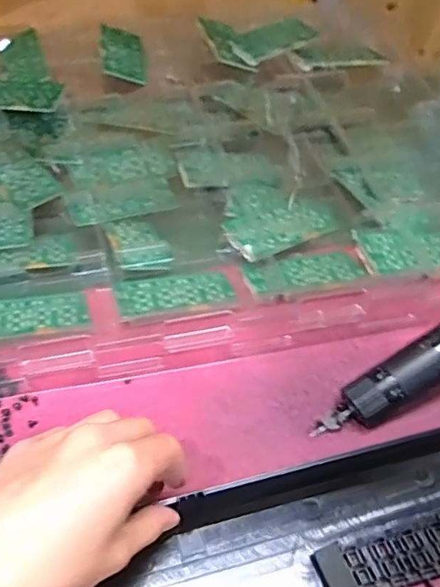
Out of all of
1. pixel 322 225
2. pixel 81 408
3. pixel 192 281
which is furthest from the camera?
pixel 322 225

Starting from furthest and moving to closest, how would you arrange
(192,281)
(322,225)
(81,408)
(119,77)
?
(119,77), (322,225), (192,281), (81,408)

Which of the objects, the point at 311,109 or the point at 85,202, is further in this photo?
the point at 311,109

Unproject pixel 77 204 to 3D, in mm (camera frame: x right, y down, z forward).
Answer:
(-123, -72, 473)

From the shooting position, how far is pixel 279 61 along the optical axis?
0.641 meters

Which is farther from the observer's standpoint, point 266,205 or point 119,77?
point 119,77

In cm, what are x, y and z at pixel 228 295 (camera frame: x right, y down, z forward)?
(0.4, 0.5, 44.1)

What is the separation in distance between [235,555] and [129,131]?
0.408 m

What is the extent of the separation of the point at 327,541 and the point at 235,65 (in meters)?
0.497

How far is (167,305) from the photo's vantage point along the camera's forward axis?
1.388 feet

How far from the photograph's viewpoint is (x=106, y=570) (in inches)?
8.91

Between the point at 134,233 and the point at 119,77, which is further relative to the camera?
the point at 119,77

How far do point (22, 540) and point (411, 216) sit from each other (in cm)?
43.5

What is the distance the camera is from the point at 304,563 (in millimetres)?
315

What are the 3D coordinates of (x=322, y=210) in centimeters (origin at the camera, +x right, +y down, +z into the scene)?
(8.6, -6.6, 51.6)

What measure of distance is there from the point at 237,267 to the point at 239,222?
0.039 meters

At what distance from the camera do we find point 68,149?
20.35 inches

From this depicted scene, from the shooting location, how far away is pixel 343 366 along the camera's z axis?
418mm

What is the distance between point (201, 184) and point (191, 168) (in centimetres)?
2.2

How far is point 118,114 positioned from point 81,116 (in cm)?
3.7

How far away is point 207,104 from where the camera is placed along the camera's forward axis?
60.0cm

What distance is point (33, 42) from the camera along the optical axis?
60.5cm

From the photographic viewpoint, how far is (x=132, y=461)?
0.237 metres
